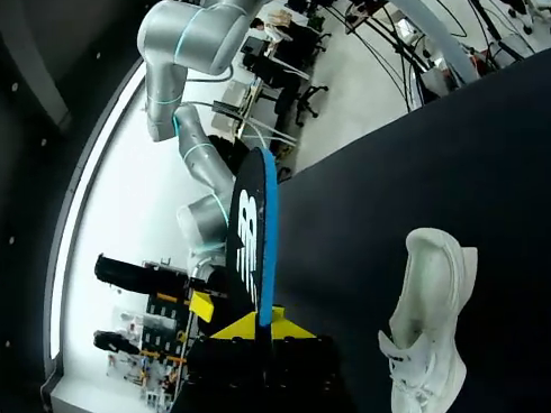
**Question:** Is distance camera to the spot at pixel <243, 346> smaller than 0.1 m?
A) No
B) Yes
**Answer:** B)

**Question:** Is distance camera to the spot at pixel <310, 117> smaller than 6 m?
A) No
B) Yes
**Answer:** B)

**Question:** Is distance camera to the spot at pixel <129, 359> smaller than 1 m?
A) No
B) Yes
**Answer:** A)

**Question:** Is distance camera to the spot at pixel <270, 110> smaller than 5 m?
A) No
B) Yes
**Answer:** B)

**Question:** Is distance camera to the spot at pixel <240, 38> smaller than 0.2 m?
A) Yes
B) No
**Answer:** B)

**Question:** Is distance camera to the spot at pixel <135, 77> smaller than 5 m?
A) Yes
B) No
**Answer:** A)

